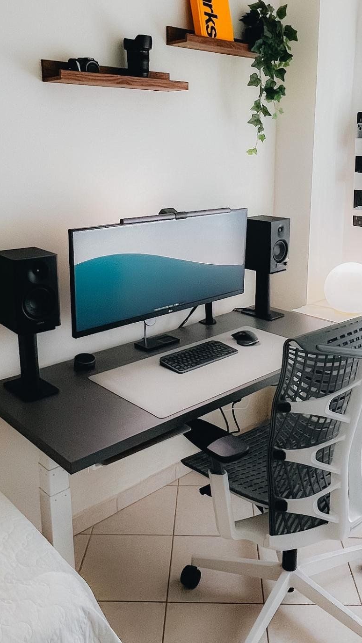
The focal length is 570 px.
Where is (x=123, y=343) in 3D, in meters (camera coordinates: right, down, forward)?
(-0.22, 0.08, 2.19)

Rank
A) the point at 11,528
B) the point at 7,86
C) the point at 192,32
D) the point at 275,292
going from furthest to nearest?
the point at 275,292 > the point at 192,32 > the point at 7,86 > the point at 11,528

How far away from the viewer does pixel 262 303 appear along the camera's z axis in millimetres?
2438

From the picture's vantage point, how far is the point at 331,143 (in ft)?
8.31

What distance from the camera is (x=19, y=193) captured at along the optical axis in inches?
69.9

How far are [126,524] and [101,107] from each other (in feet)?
5.14

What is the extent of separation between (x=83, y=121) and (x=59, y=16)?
33cm

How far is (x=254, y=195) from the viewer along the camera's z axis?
8.43 feet

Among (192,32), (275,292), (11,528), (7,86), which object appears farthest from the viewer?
(275,292)

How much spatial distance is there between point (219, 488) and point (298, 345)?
1.61ft

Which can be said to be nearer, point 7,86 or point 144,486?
point 7,86

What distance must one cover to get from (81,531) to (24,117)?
152cm

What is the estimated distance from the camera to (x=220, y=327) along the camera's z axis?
234 centimetres

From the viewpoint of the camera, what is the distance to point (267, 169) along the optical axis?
2.59 m

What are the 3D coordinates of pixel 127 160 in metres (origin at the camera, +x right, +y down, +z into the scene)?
(-0.19, -0.59, 2.04)

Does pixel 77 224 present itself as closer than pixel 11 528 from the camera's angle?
No

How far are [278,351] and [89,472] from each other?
838mm

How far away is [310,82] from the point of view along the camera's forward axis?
2385 millimetres

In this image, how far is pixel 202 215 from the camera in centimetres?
209

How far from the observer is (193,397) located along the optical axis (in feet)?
5.62

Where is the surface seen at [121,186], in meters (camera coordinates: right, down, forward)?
(-0.22, -0.49, 2.04)

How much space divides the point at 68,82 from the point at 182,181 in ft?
2.21
